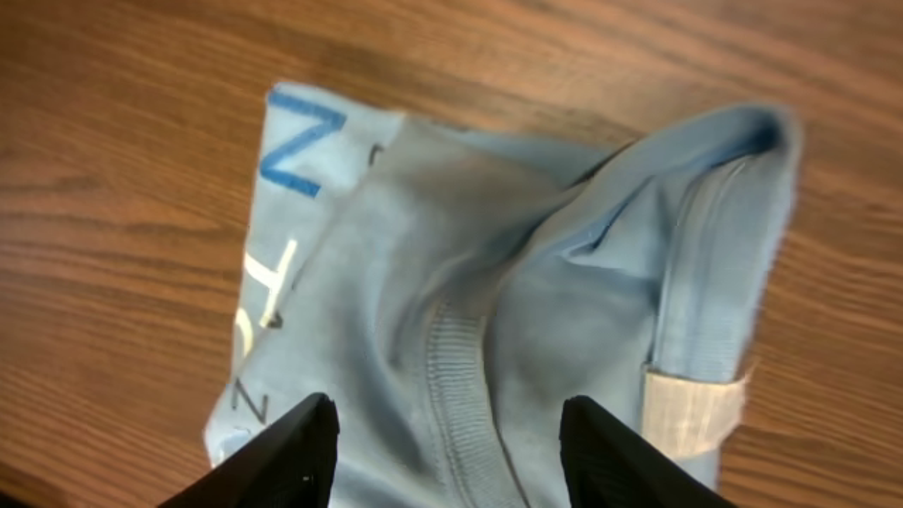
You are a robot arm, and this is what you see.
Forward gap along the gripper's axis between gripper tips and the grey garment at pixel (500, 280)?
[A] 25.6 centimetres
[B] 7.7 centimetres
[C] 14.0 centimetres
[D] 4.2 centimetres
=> B
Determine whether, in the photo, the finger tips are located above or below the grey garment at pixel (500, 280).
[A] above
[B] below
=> B
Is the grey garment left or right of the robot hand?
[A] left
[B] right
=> B
